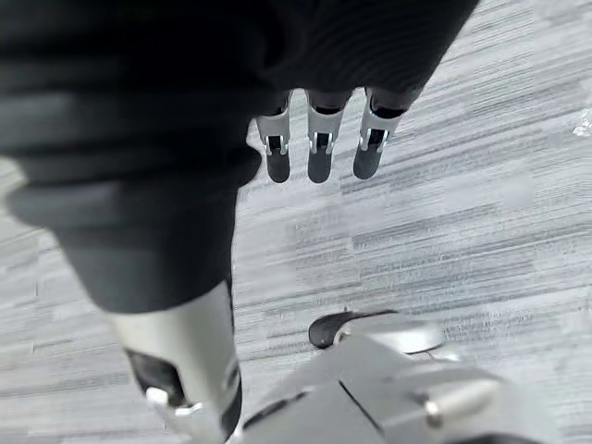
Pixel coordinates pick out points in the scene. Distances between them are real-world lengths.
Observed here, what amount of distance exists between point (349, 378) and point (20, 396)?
97.4 cm

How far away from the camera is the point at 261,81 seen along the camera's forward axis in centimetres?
6.1

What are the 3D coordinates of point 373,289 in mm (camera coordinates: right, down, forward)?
(164, 111, 542)

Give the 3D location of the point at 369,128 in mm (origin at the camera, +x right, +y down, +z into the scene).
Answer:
(43, -56, 149)

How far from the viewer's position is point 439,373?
17.5cm

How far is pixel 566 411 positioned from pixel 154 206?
0.673 meters

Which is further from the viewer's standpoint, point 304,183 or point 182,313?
point 304,183

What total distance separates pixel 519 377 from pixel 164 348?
23.98 inches

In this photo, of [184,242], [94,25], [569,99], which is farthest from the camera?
[569,99]

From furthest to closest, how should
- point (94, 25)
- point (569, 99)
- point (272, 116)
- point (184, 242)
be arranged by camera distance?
1. point (569, 99)
2. point (272, 116)
3. point (184, 242)
4. point (94, 25)

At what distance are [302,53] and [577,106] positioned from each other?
2.346 feet

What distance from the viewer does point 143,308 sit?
6.5 cm

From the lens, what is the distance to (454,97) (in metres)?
0.566

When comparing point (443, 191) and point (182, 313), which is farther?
point (443, 191)

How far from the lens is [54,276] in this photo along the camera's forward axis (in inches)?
29.74

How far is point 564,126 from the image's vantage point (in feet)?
1.650

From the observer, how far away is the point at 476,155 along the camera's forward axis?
53.5cm

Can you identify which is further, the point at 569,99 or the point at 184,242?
the point at 569,99

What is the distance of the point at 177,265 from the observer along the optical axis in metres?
0.064

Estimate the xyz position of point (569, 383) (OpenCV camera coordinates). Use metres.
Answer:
(0.455, 0.244, 0.440)

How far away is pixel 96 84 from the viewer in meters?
0.046

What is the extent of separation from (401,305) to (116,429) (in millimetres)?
676

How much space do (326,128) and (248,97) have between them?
4.13 inches
